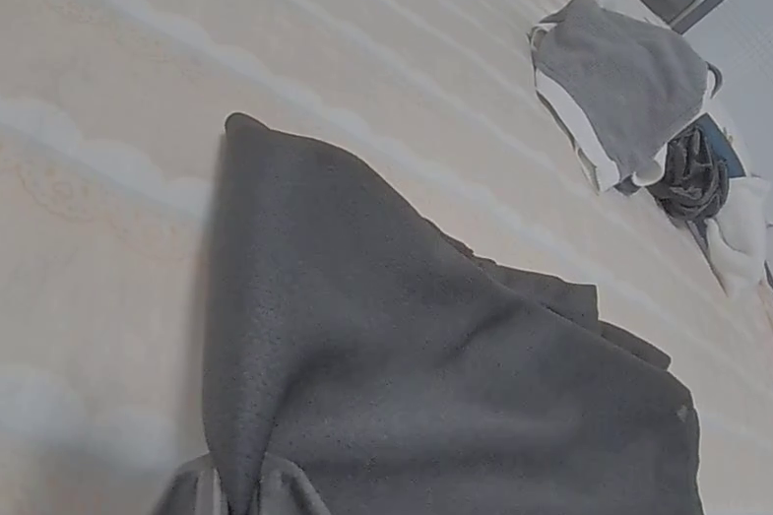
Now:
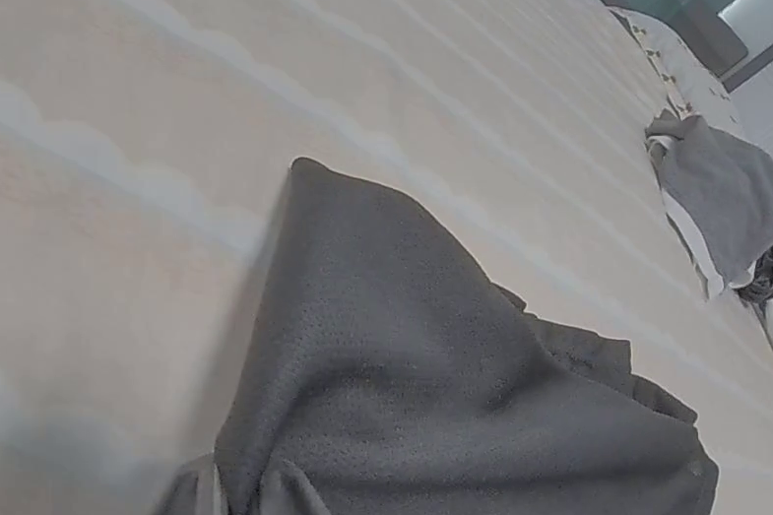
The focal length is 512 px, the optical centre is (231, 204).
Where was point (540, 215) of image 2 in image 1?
out of view
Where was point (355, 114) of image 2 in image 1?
out of view
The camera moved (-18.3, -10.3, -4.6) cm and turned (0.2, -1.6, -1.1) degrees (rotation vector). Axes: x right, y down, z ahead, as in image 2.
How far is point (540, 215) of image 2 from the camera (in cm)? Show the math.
In image 1: out of view, so can't triangulate
Depth ≈ 27.1 cm
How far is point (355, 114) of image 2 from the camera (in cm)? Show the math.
In image 1: out of view, so can't triangulate
Depth ≈ 22.5 cm
